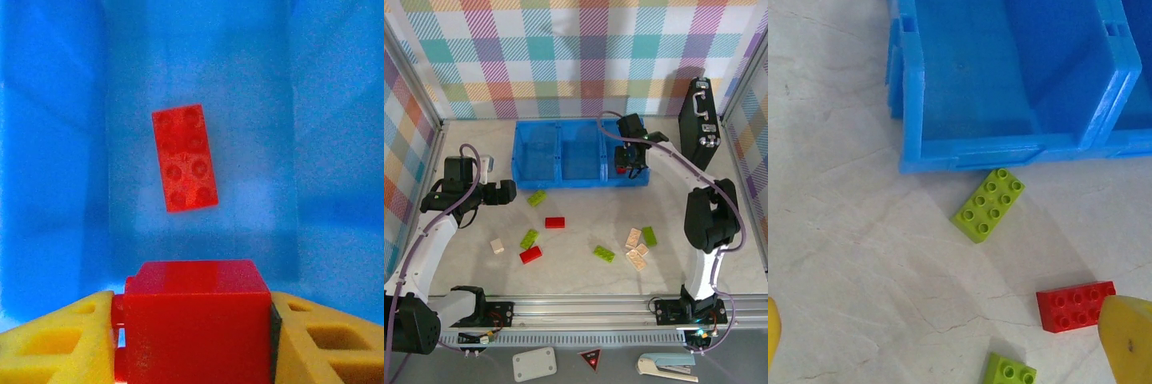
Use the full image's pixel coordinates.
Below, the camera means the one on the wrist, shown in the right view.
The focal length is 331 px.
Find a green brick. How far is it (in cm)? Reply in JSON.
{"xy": [988, 204], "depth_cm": 27.4}
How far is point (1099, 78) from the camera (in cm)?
23.8
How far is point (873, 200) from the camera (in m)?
0.275
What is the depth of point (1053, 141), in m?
0.260
